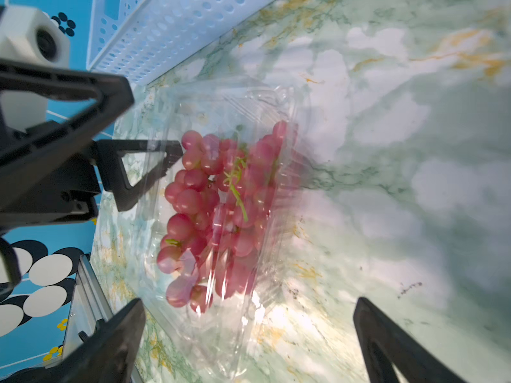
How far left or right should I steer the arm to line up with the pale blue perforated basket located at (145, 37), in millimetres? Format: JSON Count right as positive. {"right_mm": -118}
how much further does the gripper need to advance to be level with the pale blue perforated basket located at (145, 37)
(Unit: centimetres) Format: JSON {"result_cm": 23.3}
